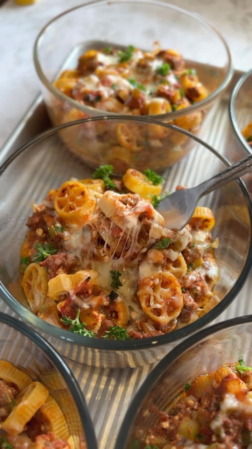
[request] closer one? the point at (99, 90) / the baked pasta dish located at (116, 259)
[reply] It looks like the baked pasta dish located at (116, 259) is nearer.
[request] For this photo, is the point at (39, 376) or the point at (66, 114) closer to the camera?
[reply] The point at (39, 376) is closer to the camera.
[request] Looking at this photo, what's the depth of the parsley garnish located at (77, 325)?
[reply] Looks like 15.1 inches.
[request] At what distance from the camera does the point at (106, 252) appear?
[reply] Roughly 15.8 inches from the viewpoint.
